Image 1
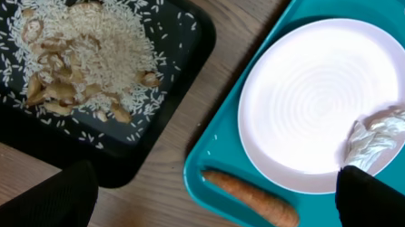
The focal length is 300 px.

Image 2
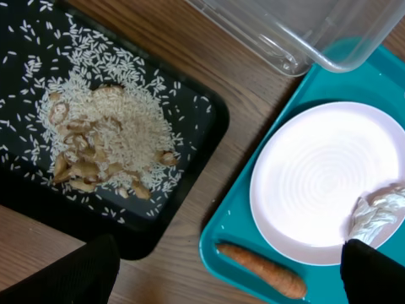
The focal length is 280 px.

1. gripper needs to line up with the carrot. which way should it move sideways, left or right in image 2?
right
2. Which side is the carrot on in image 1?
right
